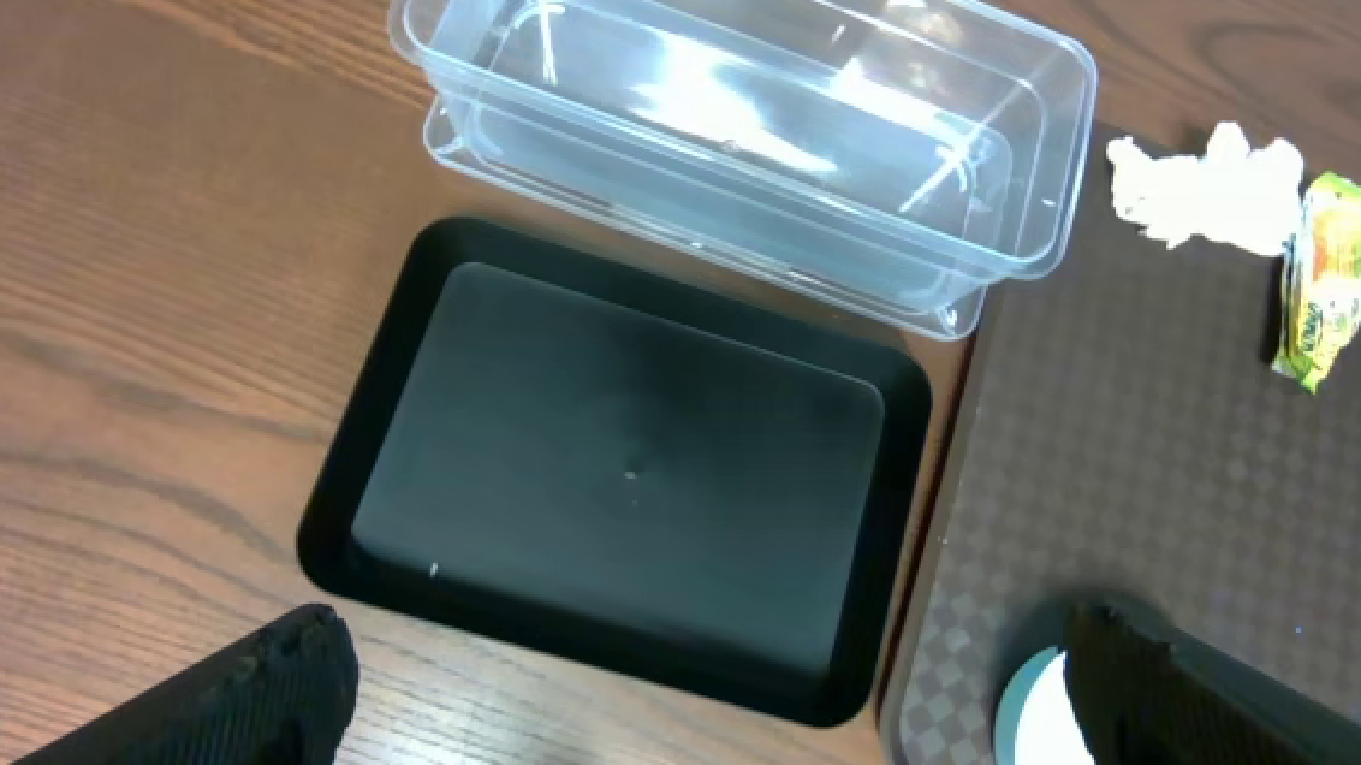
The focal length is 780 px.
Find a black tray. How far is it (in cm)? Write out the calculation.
Pixel: (619, 477)
Opposite edges: (353, 392), (900, 546)
Span in the image = sqrt((900 - 353)^2 + (546 - 392)^2) = 568 px
Actual span: about 28.2 cm
Depth = focal length * actual span / span in the image = 780 * 28.2 / 568 = 38.7 cm
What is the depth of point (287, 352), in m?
0.394
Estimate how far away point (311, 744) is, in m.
0.088
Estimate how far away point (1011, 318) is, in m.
0.451
